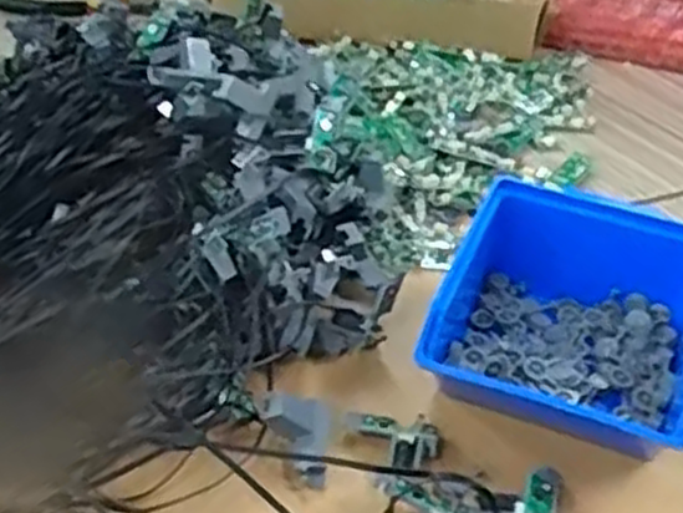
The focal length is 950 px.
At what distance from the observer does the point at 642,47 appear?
0.774m

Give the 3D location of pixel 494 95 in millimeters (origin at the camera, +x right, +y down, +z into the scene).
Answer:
(113, -119, 705)

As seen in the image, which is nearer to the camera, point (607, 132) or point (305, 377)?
point (305, 377)

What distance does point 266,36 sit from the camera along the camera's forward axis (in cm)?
60.9

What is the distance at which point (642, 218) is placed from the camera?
478 mm

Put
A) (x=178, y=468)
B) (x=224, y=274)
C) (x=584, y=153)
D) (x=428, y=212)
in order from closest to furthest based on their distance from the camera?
(x=178, y=468)
(x=224, y=274)
(x=428, y=212)
(x=584, y=153)

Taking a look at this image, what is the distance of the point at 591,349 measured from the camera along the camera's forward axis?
0.473 m

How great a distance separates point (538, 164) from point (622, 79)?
0.167 metres

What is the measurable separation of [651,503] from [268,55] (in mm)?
360

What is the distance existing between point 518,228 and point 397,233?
75 mm

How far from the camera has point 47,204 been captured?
45.8cm

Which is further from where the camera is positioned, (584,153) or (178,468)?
(584,153)

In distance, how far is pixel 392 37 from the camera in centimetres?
76.0

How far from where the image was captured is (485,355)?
0.447 metres

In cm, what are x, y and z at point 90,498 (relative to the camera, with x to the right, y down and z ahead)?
(-10.0, 9.7, 37.5)

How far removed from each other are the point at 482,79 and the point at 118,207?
0.354 meters

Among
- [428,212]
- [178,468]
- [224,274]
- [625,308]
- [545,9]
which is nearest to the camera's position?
[178,468]

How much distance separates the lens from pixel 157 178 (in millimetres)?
475

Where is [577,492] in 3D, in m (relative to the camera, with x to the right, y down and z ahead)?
(0.101, 0.101, 0.409)

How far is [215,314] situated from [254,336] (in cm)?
2.1

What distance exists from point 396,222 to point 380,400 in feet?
0.395

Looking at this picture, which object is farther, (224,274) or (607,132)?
(607,132)

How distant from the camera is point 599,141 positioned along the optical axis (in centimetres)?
66.6
